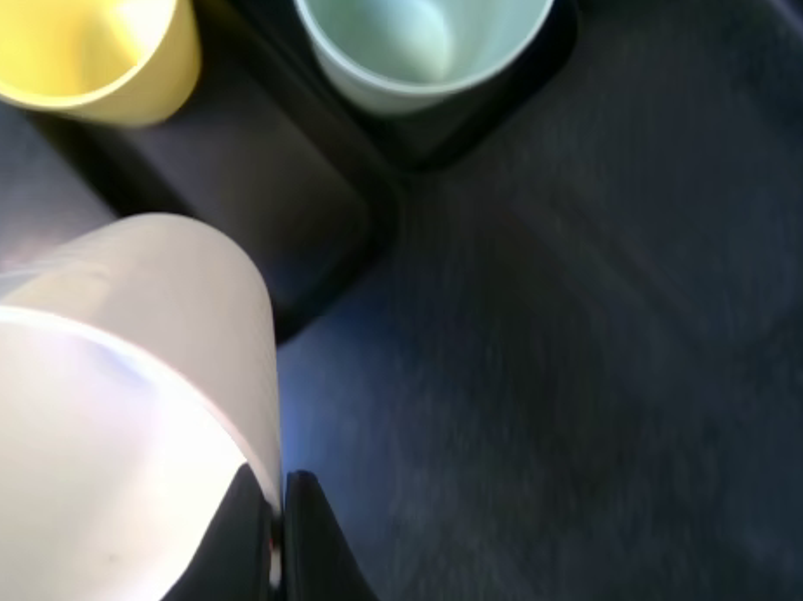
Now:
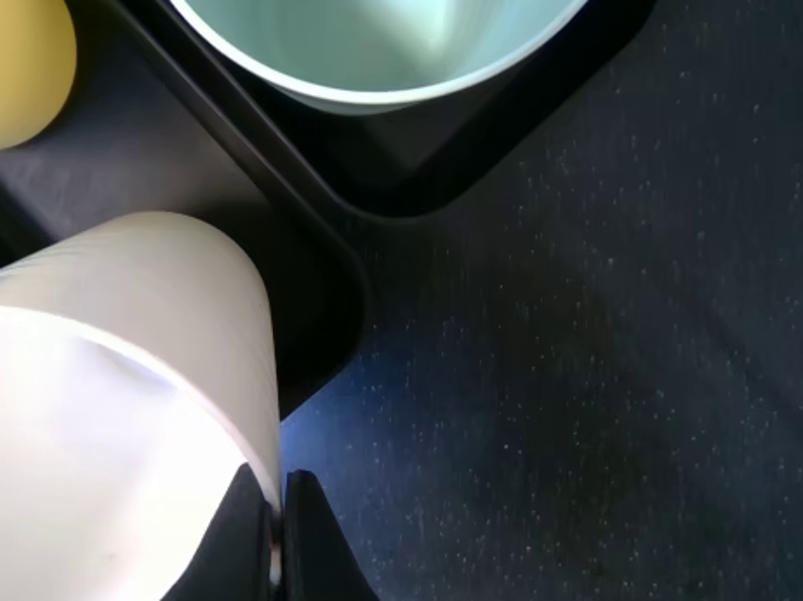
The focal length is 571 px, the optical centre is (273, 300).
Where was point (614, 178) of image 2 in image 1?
[556, 159]
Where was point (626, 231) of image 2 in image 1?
[565, 196]
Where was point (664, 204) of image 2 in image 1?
[590, 177]
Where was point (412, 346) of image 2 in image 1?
[420, 276]
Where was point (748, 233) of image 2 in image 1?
[646, 198]
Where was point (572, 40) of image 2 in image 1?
[526, 68]
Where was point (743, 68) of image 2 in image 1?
[636, 88]
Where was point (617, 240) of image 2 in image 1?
[560, 202]
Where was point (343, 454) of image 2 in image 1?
[370, 356]
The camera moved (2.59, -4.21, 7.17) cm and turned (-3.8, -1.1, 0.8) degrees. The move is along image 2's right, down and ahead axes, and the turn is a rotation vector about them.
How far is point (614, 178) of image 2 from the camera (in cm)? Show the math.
In image 1: (556, 159)
Lens distortion: small
With the camera's turn undone = (556, 159) rotated by (3.8, 1.1, -0.8) degrees = (573, 112)
Shift in y = 112 - 178 = -66 px
Pixels from centre = 112 - 300 = -188 px
Depth = (focal length * move down - pixels from centre * move ahead) / shift = (571 * (-4.21) - (-188) * 7.17) / (-66) = (-2403.91 - (-1347.96)) / (-66) = -1055.95 / (-66) = 16.0 cm
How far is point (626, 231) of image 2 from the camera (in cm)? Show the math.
In image 1: (565, 196)
Lens distortion: small
With the camera's turn undone = (565, 196) rotated by (3.8, 1.1, -0.8) degrees = (582, 151)
Shift in y = 151 - 231 = -80 px
Pixels from centre = 151 - 300 = -149 px
Depth = (focal length * move down - pixels from centre * move ahead) / shift = (571 * (-4.21) - (-149) * 7.17) / (-80) = (-2403.91 - (-1068.33)) / (-80) = -1335.58 / (-80) = 16.7 cm
